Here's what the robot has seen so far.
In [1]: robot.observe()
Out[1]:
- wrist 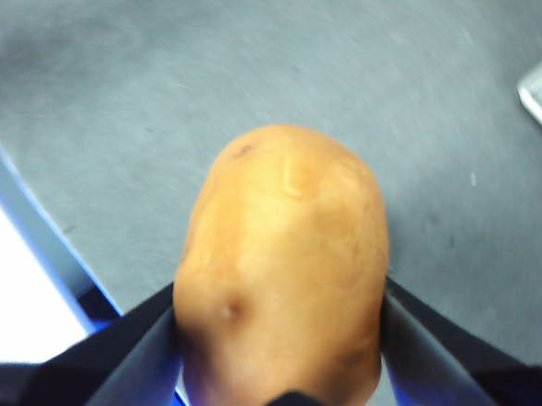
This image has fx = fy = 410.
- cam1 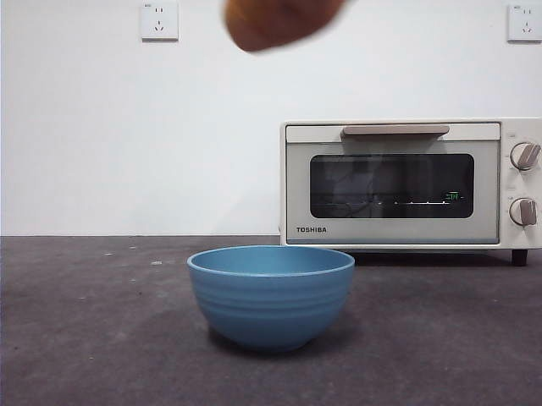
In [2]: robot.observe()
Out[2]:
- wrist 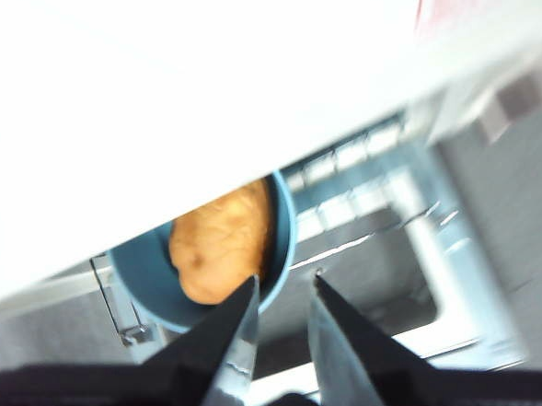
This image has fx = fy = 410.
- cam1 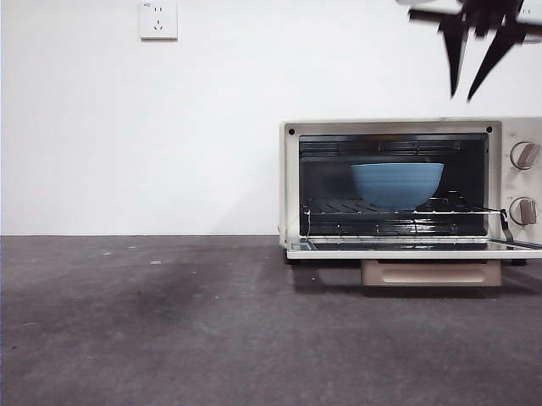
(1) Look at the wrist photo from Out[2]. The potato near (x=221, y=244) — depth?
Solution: about 24.0 cm
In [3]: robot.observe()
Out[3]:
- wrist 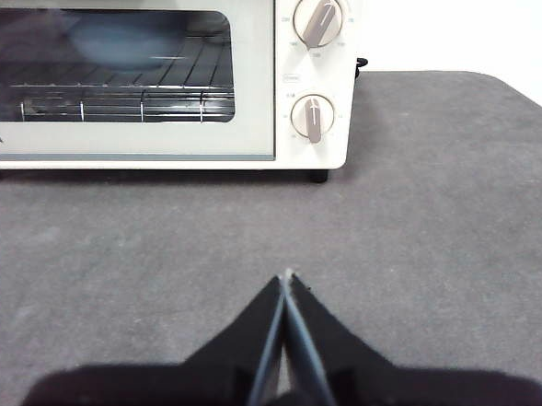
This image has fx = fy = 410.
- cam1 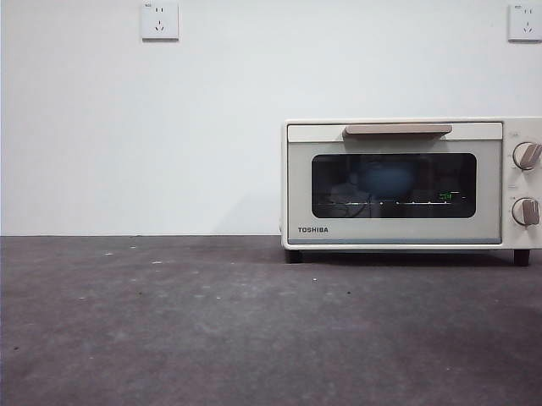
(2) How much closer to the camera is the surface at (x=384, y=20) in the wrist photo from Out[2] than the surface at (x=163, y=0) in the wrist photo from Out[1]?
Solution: 25.9 cm
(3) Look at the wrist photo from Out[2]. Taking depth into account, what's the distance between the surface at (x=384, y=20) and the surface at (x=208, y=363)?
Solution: about 12.1 cm
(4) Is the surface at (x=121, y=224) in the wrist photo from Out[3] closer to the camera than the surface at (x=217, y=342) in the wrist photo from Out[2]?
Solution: nope
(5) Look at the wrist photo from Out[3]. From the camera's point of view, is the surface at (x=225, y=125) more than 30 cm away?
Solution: yep
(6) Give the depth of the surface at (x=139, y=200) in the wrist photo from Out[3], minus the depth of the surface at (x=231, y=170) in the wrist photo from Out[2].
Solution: 21.7 cm
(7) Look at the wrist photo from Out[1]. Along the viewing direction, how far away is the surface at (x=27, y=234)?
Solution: about 35.5 cm
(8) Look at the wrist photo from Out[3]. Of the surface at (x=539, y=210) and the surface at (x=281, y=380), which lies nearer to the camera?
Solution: the surface at (x=281, y=380)
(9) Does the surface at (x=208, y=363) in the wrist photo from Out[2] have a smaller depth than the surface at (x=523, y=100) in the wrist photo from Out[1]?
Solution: yep
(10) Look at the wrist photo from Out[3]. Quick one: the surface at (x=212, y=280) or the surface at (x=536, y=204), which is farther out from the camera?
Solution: the surface at (x=536, y=204)
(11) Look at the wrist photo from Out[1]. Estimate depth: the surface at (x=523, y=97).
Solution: about 35.0 cm
